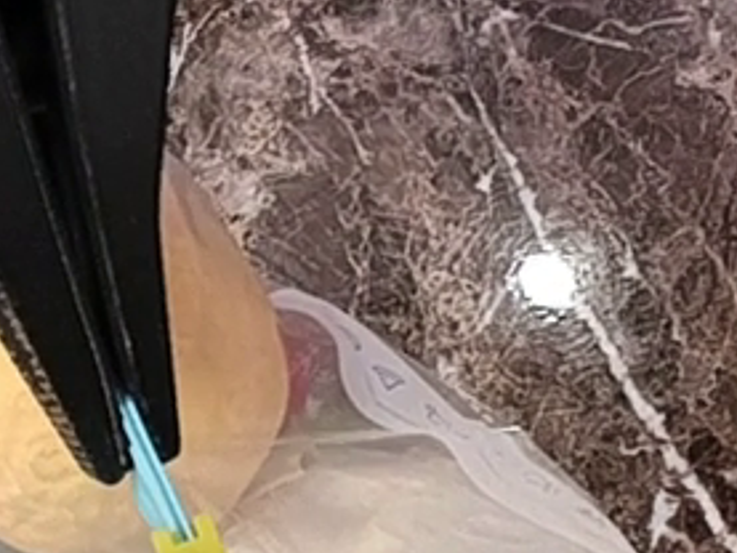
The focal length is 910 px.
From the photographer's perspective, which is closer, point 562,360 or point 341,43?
point 562,360

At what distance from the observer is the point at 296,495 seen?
7.37 inches

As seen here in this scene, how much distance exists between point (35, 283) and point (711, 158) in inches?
12.74

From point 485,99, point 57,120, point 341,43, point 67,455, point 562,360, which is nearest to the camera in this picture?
point 57,120

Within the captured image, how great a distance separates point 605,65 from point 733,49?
0.199ft

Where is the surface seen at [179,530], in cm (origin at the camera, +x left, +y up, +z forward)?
(2.2, -3.1, 10.6)

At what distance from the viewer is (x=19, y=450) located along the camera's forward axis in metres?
0.139

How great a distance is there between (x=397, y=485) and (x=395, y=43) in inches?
10.71

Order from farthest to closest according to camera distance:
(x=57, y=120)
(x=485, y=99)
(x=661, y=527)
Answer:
(x=485, y=99), (x=661, y=527), (x=57, y=120)

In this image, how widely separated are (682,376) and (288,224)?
174mm

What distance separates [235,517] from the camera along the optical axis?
0.182 metres

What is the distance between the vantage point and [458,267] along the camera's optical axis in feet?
1.201

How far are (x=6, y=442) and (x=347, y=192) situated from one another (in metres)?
0.264

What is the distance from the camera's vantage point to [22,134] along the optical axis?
0.096m

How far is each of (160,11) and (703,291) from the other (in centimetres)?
29.0

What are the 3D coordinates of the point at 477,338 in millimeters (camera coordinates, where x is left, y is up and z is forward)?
(-42, -24, 353)

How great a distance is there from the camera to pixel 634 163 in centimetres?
37.0

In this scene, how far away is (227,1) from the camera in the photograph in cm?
44.7

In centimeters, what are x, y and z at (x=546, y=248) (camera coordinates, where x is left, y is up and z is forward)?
(-7.2, 1.0, 36.3)

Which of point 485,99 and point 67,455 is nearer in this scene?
point 67,455

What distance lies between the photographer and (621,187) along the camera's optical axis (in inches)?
14.44

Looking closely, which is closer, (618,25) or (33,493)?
(33,493)

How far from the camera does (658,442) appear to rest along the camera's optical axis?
32.4 cm
